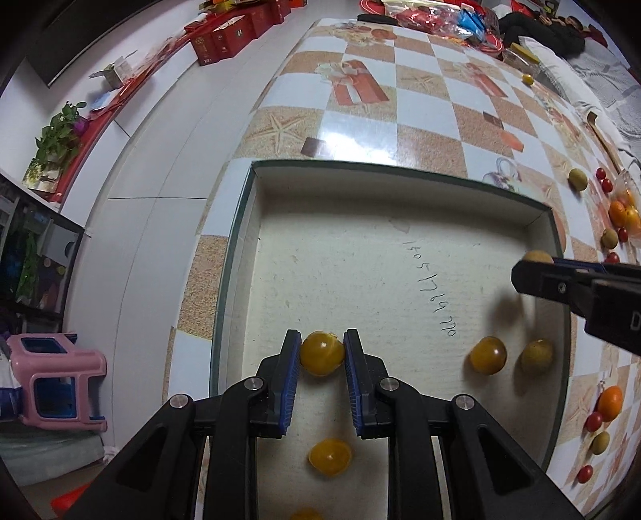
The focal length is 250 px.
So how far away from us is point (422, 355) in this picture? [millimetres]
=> 126mm
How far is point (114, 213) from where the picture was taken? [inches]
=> 33.4in
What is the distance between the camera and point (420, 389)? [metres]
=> 0.121m
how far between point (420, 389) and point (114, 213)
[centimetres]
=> 133.1cm
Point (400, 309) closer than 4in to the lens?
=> no
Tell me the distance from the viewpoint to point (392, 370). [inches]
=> 4.9in
